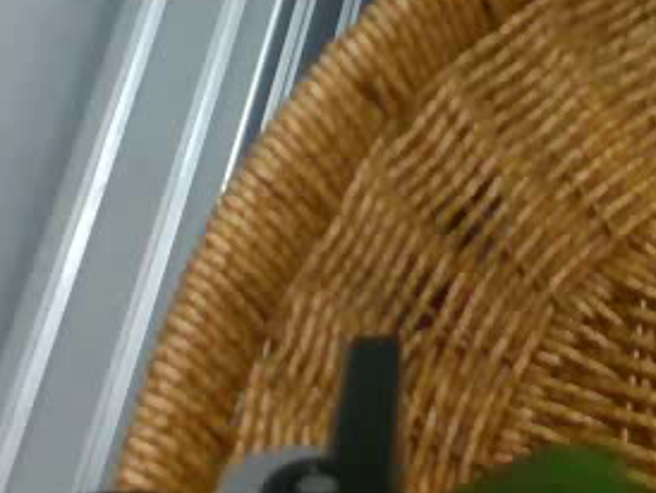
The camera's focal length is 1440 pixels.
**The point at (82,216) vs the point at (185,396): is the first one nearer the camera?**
no

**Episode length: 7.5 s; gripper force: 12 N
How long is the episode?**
7.5 s

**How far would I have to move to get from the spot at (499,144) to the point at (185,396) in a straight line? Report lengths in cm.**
8.4

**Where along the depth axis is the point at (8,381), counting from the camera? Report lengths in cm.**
46.6

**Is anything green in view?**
Yes, something green is at the bottom right.

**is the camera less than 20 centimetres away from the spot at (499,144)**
no

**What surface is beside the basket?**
A grey, metallic-looking ridged surface

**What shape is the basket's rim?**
Curved and rounded

